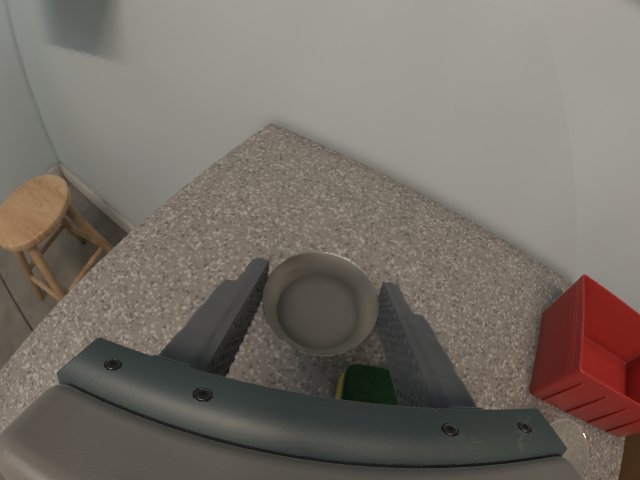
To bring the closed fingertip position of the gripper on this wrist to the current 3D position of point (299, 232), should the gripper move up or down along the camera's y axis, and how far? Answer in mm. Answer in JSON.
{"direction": "up", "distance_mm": 38}

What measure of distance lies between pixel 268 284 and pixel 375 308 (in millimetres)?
68

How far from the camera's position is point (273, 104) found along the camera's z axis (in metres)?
0.419

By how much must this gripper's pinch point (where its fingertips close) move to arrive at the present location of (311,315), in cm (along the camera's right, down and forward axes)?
(-0.7, 1.7, -0.1)

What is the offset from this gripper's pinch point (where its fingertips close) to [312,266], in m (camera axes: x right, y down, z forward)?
(-0.007, -0.013, 0.015)

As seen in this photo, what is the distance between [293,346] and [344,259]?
0.227 ft

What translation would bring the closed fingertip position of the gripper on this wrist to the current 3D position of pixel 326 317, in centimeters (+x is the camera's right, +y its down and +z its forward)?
(0.2, 1.9, -0.1)

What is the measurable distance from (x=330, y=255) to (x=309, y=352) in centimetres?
6.9

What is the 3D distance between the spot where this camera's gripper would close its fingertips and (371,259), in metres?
0.122

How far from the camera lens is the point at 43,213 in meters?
0.696

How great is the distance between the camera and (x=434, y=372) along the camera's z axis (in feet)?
0.355

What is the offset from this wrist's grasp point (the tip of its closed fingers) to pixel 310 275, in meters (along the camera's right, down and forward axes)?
(-0.008, -0.006, 0.018)

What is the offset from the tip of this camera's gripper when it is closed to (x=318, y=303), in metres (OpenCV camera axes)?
(-0.003, 0.011, 0.005)

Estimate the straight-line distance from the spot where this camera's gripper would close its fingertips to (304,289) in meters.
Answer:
0.016

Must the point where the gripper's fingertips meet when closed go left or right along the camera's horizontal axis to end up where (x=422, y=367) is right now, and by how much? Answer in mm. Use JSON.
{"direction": "right", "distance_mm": 36}

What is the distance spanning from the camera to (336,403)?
0.071 meters

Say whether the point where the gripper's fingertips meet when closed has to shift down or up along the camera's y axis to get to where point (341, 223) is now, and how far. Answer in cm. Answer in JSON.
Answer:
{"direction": "up", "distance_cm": 4.8}

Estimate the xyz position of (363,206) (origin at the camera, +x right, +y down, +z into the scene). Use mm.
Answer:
(48, -37, 360)

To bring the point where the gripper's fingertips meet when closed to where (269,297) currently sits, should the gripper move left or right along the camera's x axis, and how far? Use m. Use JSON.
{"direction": "left", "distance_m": 0.033}

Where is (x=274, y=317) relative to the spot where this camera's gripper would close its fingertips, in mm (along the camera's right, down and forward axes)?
(-30, 17, -10)
